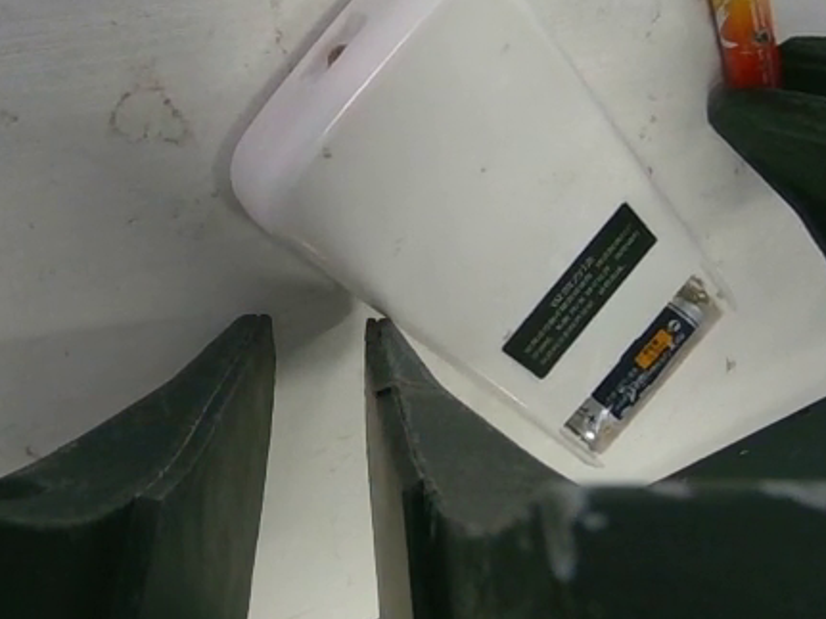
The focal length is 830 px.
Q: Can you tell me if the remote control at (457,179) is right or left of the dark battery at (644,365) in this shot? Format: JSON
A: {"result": "left"}
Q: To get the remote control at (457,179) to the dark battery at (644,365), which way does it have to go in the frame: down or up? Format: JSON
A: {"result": "down"}
